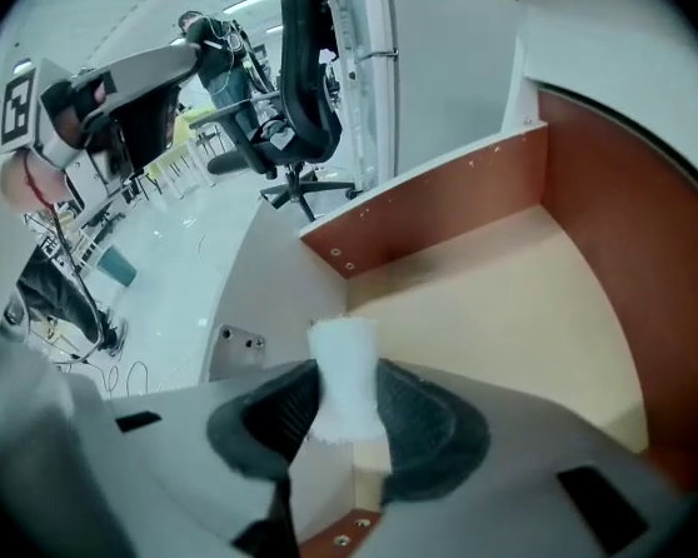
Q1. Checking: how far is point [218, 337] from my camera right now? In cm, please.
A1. Roughly 9.2cm from the viewpoint.

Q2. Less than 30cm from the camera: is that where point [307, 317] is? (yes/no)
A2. yes

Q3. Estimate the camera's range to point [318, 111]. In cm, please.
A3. Looks like 55.6cm.

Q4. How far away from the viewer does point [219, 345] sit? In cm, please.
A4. About 9.1cm.

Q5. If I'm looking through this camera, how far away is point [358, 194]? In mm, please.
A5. I'd say 1036mm.

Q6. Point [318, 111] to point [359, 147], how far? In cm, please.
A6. Around 34.1cm.

